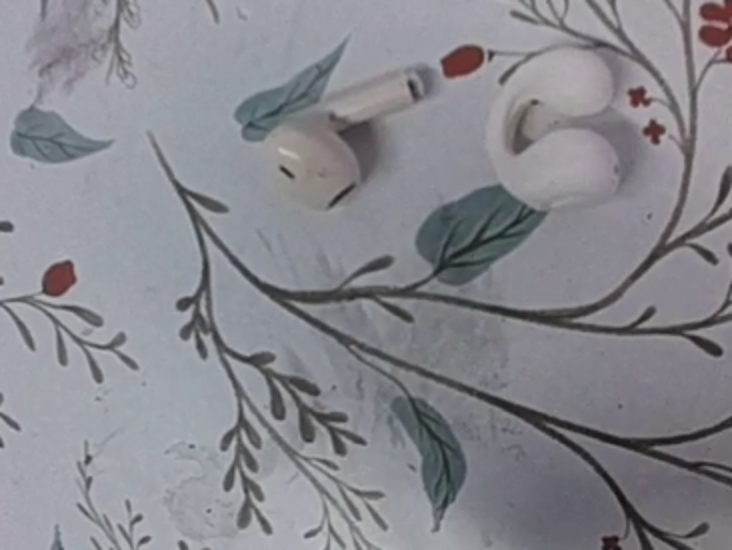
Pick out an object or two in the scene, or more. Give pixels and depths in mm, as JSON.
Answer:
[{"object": "floral-print table cover", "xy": [57, 405], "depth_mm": 149}]

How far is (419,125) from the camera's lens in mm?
122

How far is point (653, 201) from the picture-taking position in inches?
4.37

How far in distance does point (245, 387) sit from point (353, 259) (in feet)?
0.113

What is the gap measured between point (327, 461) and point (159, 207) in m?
0.062

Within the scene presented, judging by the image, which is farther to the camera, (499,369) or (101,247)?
(101,247)

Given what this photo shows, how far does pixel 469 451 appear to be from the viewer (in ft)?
0.402

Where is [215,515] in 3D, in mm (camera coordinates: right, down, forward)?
(-33, 51, 139)

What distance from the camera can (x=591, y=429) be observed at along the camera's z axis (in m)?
0.116

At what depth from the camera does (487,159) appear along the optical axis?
4.67 inches

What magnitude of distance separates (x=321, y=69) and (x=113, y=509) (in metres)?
0.109

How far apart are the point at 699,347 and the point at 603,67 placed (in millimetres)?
51

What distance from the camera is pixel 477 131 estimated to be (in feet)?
0.390

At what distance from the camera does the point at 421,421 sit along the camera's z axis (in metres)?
0.125

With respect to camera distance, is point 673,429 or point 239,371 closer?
point 673,429

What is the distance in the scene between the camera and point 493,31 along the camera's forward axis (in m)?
0.117

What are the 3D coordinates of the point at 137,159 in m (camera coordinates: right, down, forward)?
(-0.049, -0.025, 0.139)
